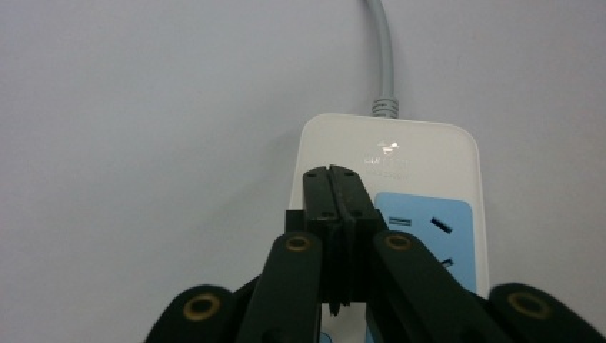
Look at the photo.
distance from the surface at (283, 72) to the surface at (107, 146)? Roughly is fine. 10 centimetres.
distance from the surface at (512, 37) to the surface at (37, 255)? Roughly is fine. 28 centimetres.
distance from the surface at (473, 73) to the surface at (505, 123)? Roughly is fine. 3 centimetres.
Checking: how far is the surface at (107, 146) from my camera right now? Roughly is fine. 17 centimetres.
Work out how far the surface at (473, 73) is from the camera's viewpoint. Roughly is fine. 17 centimetres.
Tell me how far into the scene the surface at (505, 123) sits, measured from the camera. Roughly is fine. 16 centimetres.
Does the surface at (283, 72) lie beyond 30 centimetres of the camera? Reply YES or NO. NO.
